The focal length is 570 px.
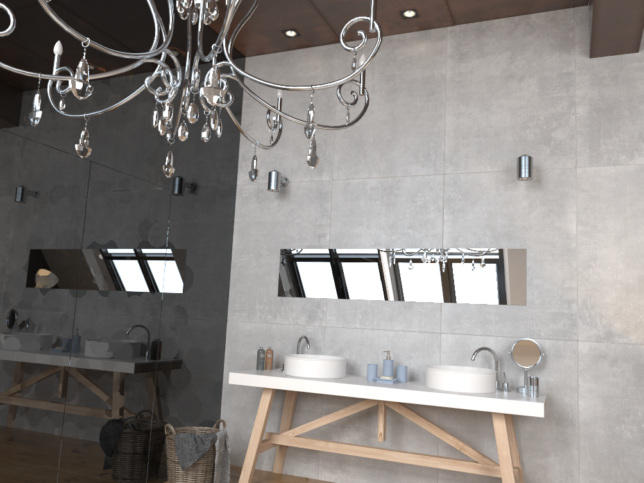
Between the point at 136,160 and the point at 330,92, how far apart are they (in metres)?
1.68

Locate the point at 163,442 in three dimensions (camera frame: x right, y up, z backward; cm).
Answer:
(-108, -137, -388)

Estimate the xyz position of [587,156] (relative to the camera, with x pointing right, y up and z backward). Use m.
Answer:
(1.74, 0.56, -3.74)

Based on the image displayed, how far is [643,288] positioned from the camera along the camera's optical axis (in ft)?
11.5

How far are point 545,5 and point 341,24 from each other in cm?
144

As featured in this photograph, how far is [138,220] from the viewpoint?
3.67 meters

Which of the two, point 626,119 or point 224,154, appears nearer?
point 626,119

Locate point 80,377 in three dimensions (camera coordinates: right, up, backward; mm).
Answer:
(-1366, -769, -3214)

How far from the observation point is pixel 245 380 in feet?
12.6

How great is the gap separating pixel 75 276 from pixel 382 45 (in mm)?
2816

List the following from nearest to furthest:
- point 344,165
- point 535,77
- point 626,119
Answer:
point 626,119 < point 535,77 < point 344,165

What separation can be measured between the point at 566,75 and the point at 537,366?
6.44 ft

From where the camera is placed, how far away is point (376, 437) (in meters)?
4.02

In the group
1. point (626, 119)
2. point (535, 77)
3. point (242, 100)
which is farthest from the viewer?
point (242, 100)

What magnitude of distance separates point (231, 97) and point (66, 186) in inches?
55.7

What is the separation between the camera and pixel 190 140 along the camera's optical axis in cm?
418

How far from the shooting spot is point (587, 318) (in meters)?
3.61

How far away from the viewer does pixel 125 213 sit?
3553 millimetres

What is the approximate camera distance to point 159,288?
385 centimetres

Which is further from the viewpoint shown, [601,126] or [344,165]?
[344,165]

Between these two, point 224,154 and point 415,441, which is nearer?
point 415,441

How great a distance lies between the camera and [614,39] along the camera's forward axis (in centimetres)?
360

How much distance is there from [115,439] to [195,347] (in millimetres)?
921
